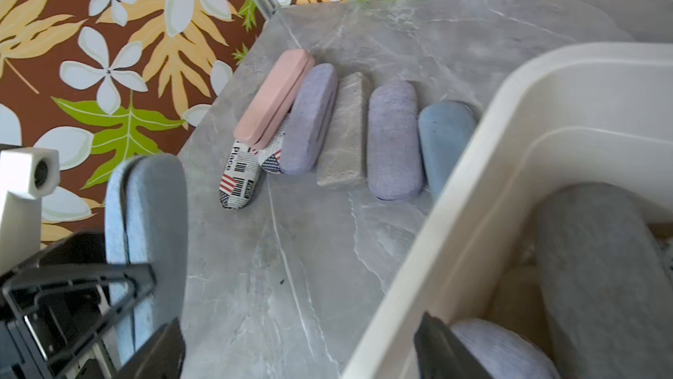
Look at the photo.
Measured against the claw, the newspaper-print case near <244, 176> lies left.
The straight-line distance between the gripper tips and the grey case near <606, 299> is 191mm.
The side-to-side move that centers the gripper on the stone-grey case near <344, 131> is 70mm to the right.
